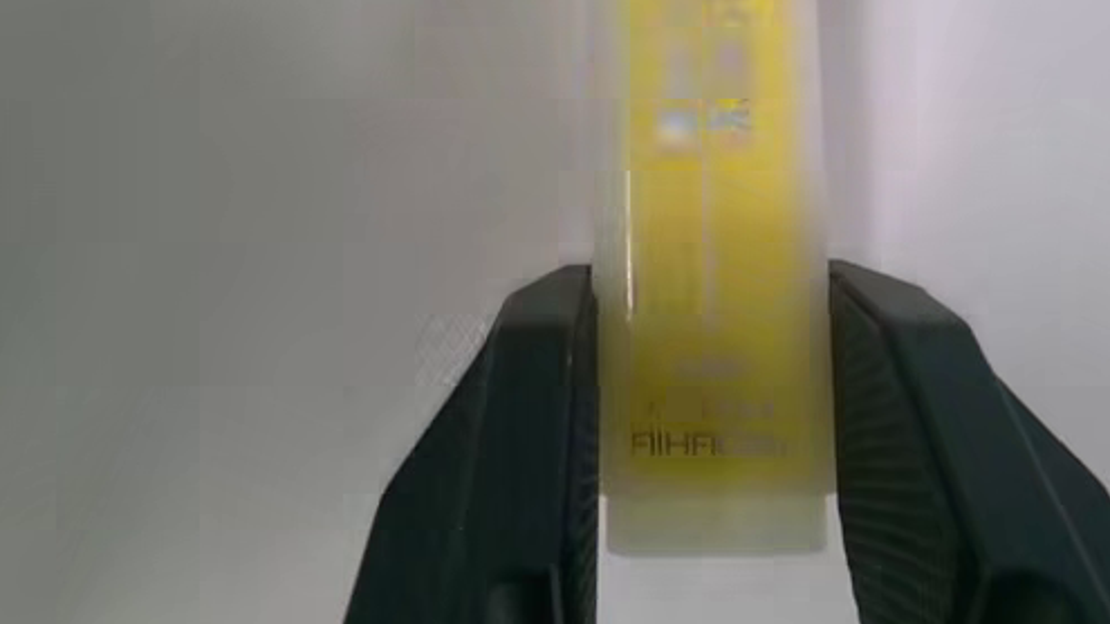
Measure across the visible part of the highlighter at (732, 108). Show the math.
Physical span ≈ 2.0 cm
Endpoints: (602, 112), (815, 107)
Span in pixels = √((815 − 602)² + (112 − 107)²) = 213 px
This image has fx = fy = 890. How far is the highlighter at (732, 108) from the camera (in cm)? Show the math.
Distance from the camera = focal length × physical span ÷ span in pixels = 890 × 2.0 ÷ 213 = 8.4 cm
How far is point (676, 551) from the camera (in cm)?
8.3
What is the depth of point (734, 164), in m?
0.084
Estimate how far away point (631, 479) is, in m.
0.083
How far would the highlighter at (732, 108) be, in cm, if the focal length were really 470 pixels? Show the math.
Distance from the camera = focal length × physical span ÷ span in pixels = 470 × 2.0 ÷ 213 = 4.4 cm
